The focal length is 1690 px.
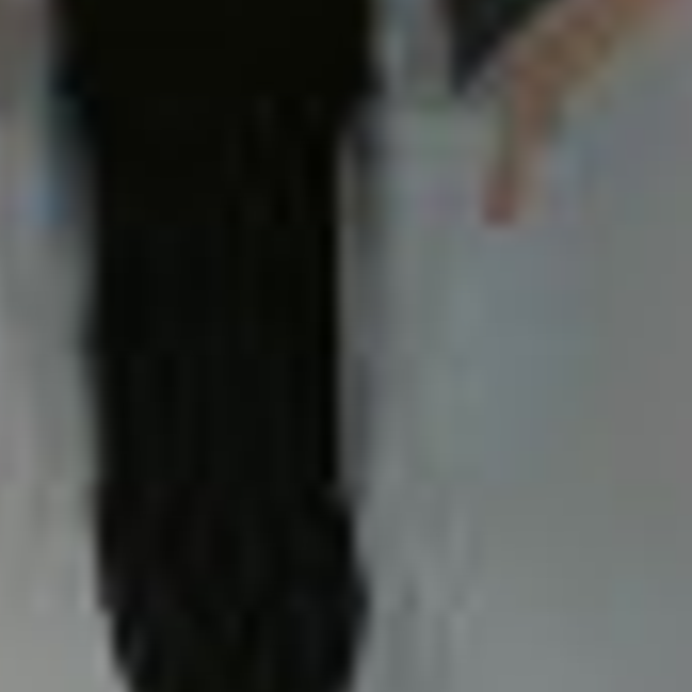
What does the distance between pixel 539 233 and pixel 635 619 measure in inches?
3.56

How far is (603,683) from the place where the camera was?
357 mm

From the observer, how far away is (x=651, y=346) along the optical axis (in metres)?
0.319

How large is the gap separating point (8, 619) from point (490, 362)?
11.2 cm

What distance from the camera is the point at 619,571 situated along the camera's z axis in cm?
34.3

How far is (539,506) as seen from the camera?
1.095ft

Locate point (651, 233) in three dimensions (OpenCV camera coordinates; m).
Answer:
(0.055, -0.020, 0.308)

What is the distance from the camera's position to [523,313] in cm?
31.5

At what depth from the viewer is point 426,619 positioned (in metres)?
0.347

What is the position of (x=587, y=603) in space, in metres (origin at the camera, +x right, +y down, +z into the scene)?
(0.049, 0.053, 0.346)

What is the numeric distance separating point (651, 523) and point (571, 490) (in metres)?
0.018

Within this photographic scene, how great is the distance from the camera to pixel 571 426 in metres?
0.325

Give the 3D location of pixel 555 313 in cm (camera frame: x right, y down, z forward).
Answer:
(3.9, -0.6, 31.5)

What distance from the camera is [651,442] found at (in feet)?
1.076

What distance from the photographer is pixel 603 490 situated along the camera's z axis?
0.333m
